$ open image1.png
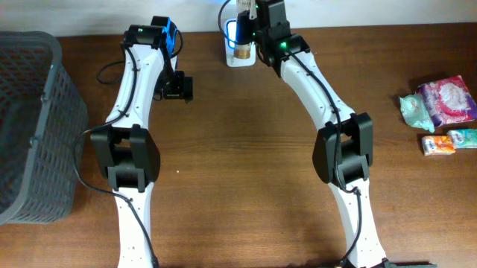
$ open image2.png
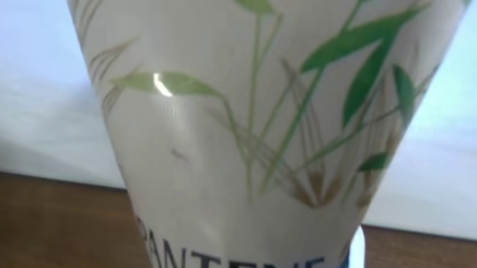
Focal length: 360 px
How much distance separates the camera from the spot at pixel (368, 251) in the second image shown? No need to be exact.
27 centimetres
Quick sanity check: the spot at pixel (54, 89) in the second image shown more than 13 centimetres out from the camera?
yes
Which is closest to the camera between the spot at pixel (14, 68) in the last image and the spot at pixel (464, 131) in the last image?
the spot at pixel (464, 131) in the last image
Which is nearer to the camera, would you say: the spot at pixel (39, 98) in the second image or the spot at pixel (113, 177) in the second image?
the spot at pixel (39, 98) in the second image
